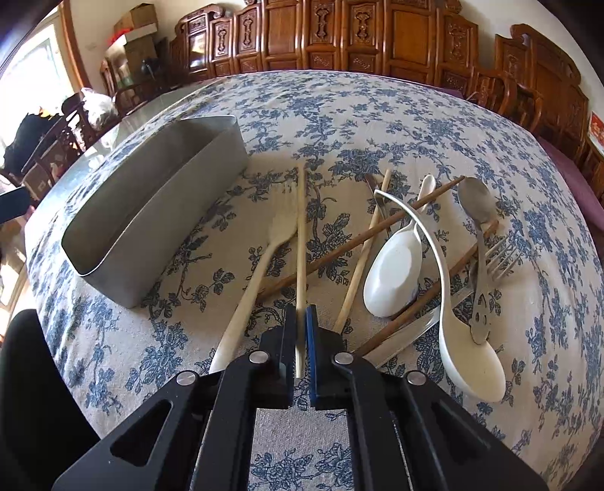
Q: What depth would a depth sensor at the camera report for the spot at (x=209, y=72) (inches)? Use a full sentence.
A: Measured from the camera, the spot at (x=209, y=72) is 46.3 in away.
Q: Straight-line distance, the long white ladle spoon at (x=469, y=362) to the spot at (x=318, y=152) (inches)? Use a full sentence. Answer "null" if you can't see it.
A: As the crow flies, the long white ladle spoon at (x=469, y=362) to the spot at (x=318, y=152) is 9.4 in.
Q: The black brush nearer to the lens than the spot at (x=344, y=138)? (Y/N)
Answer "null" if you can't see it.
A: null
Q: Point to a dark chopstick, then give the depth in inches. Answer "null" if you can't see it.
A: (x=359, y=242), 6.3 in
Q: Point to a metal spoon, then give the depth in inches. Answer "null" if you can't see it.
A: (x=478, y=212), 6.6 in
Q: Give the pixel coordinates of the short white soup spoon. Answer "null" if you can't see it.
A: (x=395, y=280)
